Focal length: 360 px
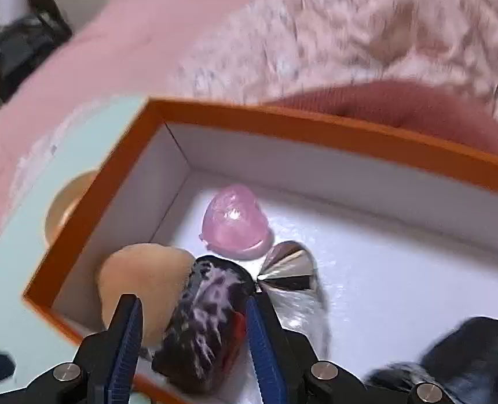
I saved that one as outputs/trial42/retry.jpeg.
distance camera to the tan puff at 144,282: 166 millimeters
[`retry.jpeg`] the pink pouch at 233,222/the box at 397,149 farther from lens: The pink pouch
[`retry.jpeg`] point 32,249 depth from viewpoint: 242 millimeters
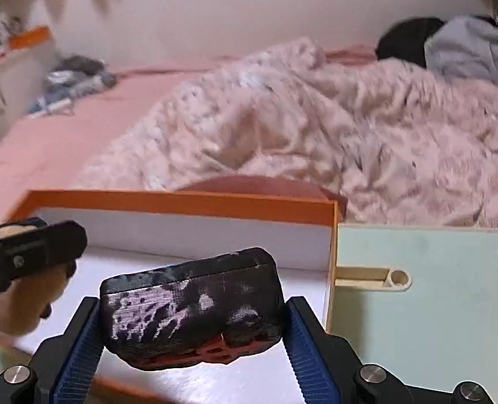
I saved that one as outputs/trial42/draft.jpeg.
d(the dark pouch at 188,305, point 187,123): 828 millimeters
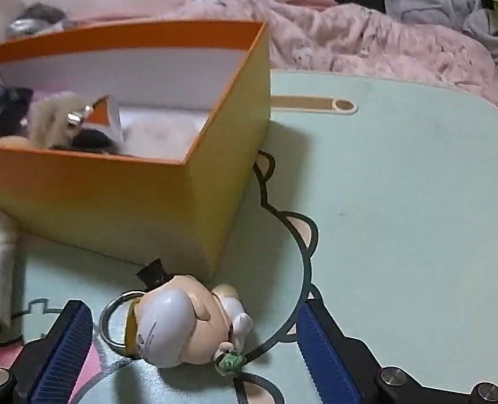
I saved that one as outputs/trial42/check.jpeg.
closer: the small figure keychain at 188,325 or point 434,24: The small figure keychain at 188,325
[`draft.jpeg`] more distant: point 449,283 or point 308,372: Point 449,283
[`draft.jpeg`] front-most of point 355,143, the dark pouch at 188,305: The dark pouch at 188,305
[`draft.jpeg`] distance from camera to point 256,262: 109 millimeters
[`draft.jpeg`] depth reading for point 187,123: 882 millimeters
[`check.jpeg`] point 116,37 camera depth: 207 millimeters
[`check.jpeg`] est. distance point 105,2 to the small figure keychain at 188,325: 1553 millimeters
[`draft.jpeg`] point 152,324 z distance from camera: 96 millimeters
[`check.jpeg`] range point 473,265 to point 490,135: 125 millimeters
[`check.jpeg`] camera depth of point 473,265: 152 millimeters
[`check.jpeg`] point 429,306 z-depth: 139 millimeters
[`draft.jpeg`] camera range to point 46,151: 978 millimeters
